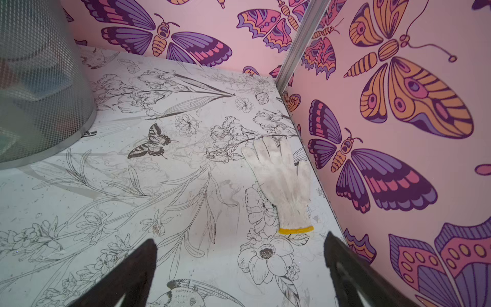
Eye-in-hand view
How much space is there between your fingertips and the yellow cuff? Answer in a sentence.
Answer: From the fingertips, the distance to the yellow cuff comes to 0.253 m.
